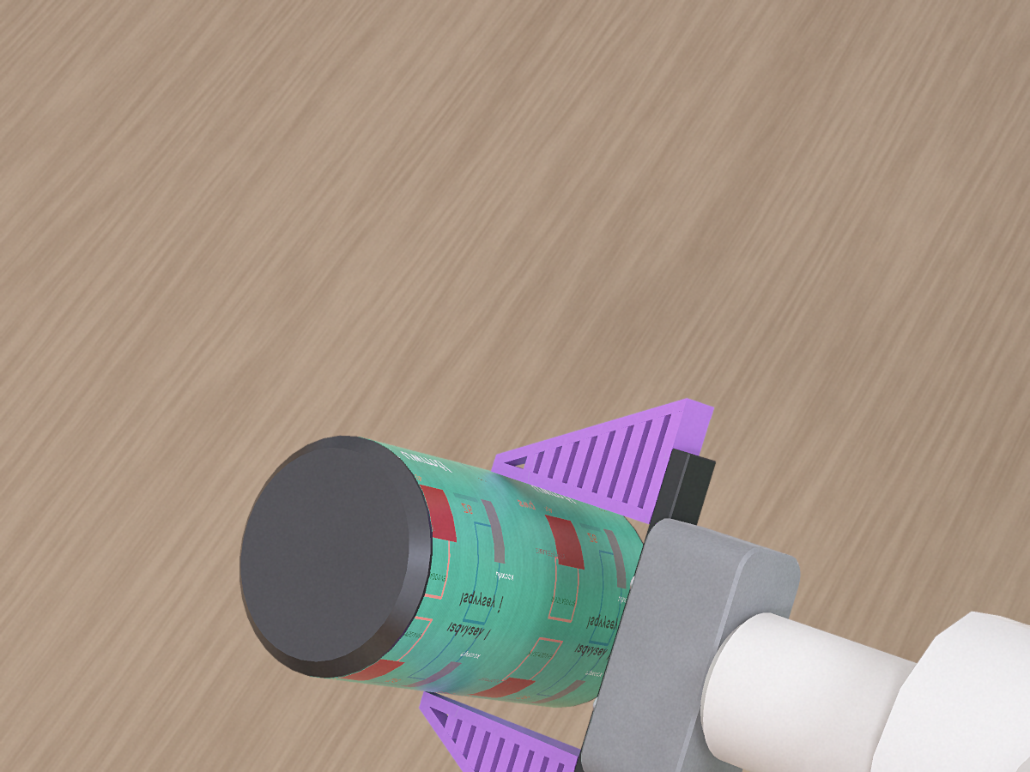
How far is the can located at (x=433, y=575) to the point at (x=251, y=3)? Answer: 1.94 m
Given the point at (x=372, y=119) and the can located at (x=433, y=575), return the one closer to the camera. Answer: The can located at (x=433, y=575)
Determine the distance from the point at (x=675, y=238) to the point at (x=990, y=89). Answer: 0.37 m
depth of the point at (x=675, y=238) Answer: 2.30 m
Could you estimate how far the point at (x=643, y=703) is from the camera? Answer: 0.65 m
